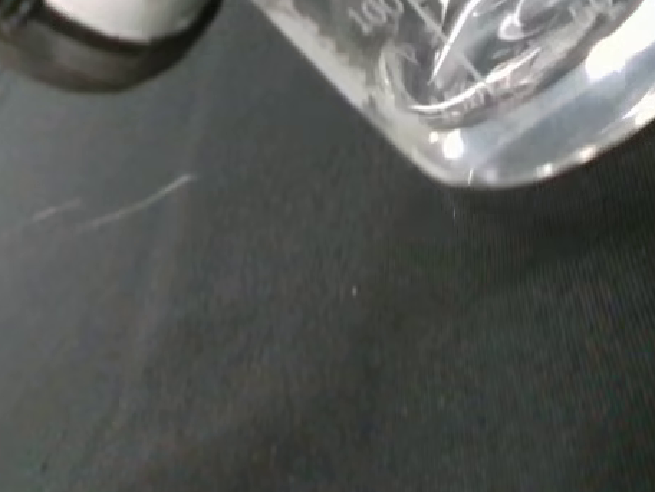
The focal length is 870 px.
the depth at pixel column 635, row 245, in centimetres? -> 12.1
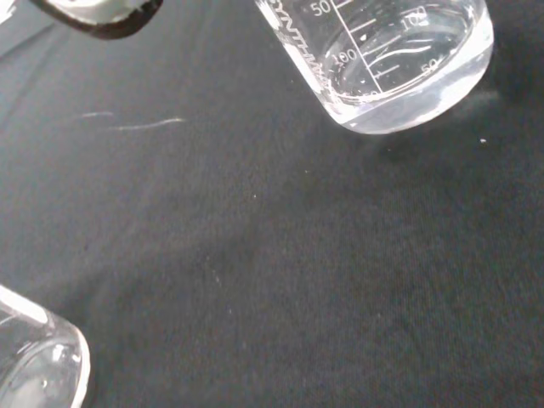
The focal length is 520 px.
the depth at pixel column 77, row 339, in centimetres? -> 19.8
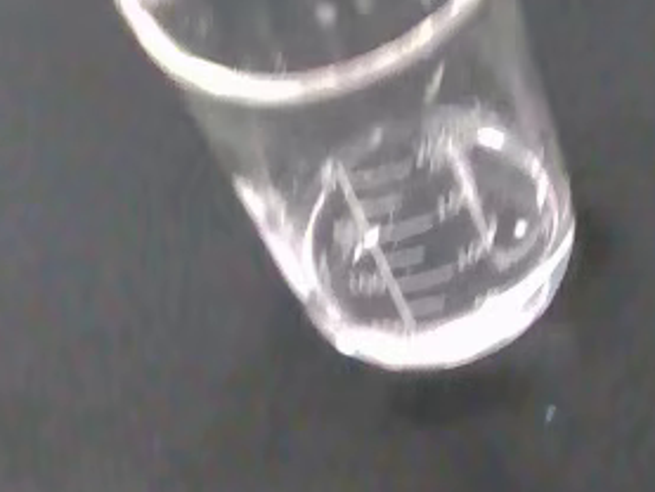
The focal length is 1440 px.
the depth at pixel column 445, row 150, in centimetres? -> 26.2
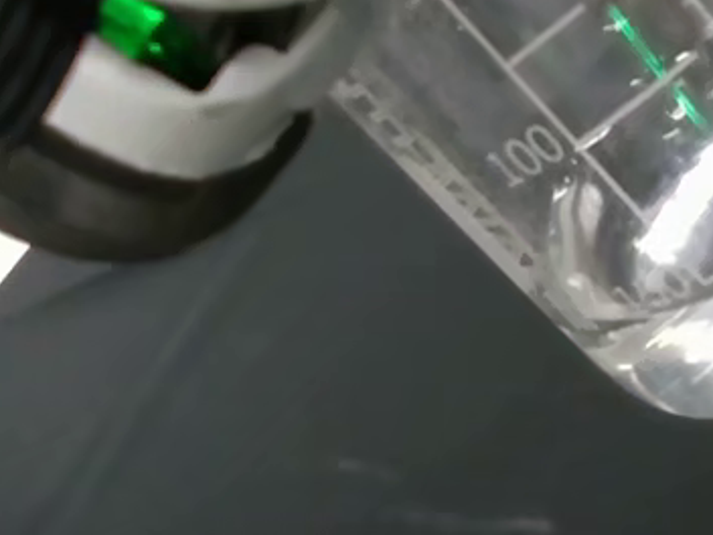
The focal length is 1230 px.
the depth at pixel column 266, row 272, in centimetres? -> 58.5
